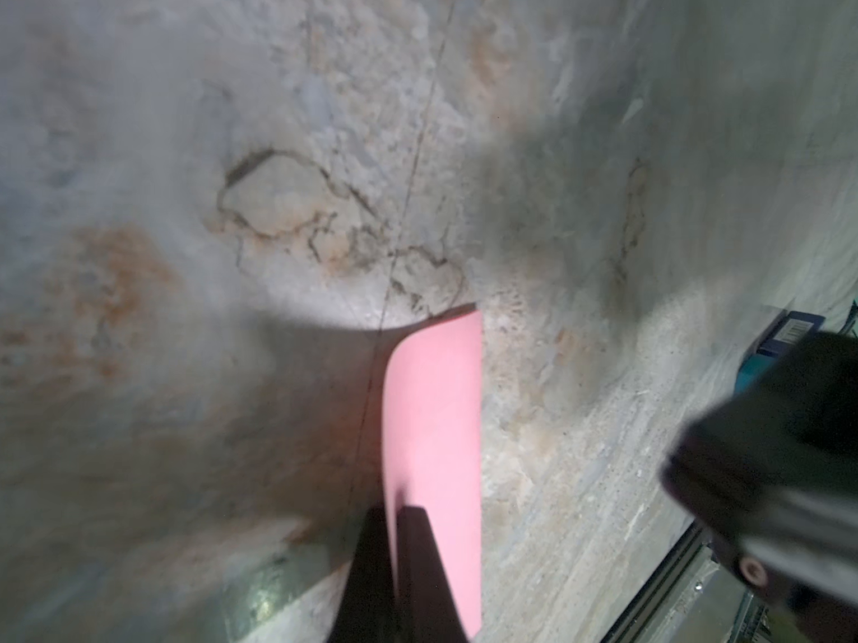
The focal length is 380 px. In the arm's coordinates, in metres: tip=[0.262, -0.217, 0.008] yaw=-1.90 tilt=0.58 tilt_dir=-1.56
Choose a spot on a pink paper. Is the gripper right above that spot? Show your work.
Pink paper: pixel (433, 368)
Going straight down, the gripper lands at: (386, 513)
Offset right in the image: about 0.013 m
Offset up in the image: about 0.037 m
Image right, in the arm's axes = (cos(yaw), sin(yaw)) = (cos(-1.90), sin(-1.90)) = (-0.323, -0.946)
Image up, in the arm's axes = (-sin(yaw), cos(yaw)) = (0.946, -0.323)
Move = offset right * image right + offset up * image up = 0.013 * (-0.323, -0.946) + 0.037 * (0.946, -0.323) = (0.031, -0.024) m
Target = tip + move = (0.262, -0.217) + (0.031, -0.024) = (0.293, -0.241) m
Distance to move = sqrt(0.031^2 + (-0.024)^2) = 0.039 m
Lined up (within 0.02 m)? 0.039 >= 0.02, so no
